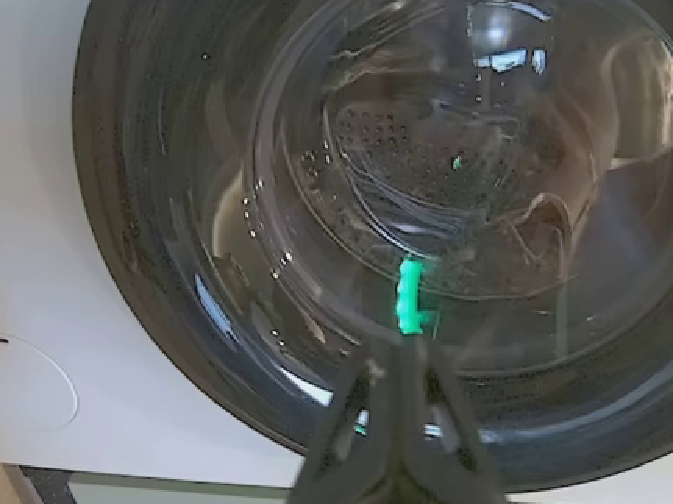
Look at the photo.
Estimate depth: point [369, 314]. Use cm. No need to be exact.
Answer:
Depth: 56 centimetres.
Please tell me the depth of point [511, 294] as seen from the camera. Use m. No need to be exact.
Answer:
Close to 0.54 metres.
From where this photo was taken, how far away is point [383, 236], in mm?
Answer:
Roughly 539 millimetres from the viewpoint.
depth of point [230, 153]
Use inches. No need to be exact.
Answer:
The camera is 20 inches from point [230, 153].
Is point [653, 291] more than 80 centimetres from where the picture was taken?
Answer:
Nope
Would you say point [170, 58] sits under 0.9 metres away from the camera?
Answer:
Yep
